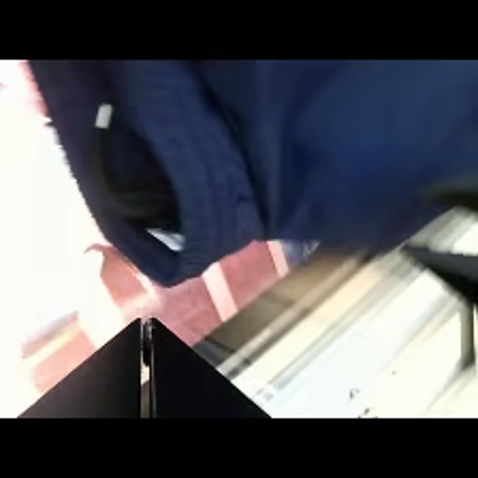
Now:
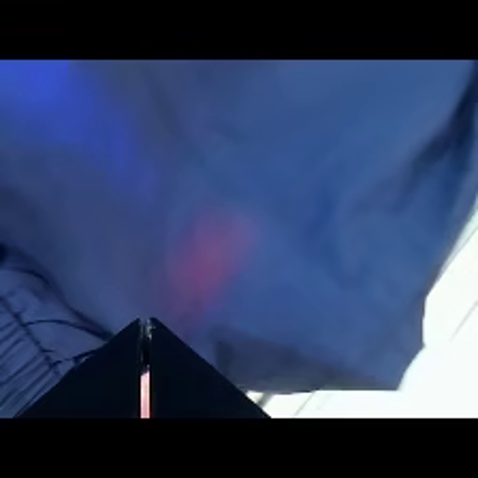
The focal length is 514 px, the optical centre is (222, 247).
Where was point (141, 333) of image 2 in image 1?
on the gripper
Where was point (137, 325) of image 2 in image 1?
on the gripper
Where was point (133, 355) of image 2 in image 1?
on the gripper
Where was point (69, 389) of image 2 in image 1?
on the gripper
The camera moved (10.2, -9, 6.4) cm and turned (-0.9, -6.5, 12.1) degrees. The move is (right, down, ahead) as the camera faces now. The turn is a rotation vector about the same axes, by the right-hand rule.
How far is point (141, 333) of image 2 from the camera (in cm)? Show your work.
Match in image 1: it moves with the camera, so can't triangulate
Depth by eye: about 14.7 cm
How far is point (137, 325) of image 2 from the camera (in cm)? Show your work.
Match in image 1: it moves with the camera, so can't triangulate
Depth by eye: about 15.4 cm
